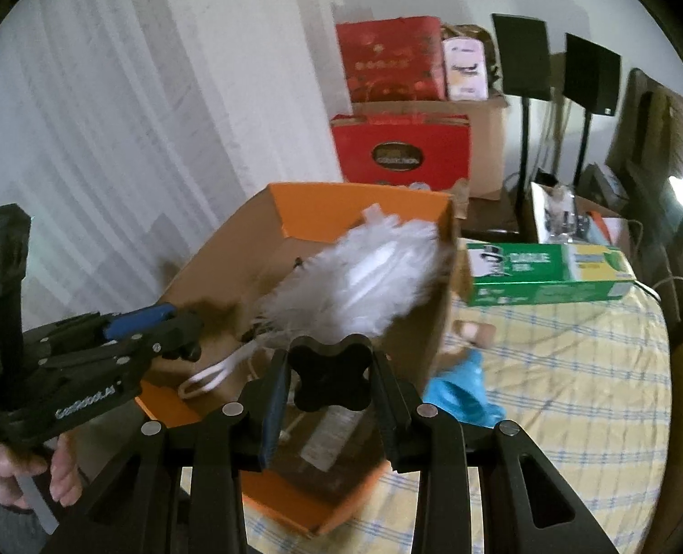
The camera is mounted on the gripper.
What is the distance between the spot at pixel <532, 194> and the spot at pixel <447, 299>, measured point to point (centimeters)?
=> ~57 centimeters.
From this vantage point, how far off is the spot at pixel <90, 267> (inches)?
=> ~12 inches.
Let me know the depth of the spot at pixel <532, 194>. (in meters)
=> ~0.53 meters.
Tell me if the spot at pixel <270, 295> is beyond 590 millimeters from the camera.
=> No.
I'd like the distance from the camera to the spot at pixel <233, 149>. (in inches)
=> ~12 inches.
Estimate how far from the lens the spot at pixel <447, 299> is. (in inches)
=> ~7 inches.
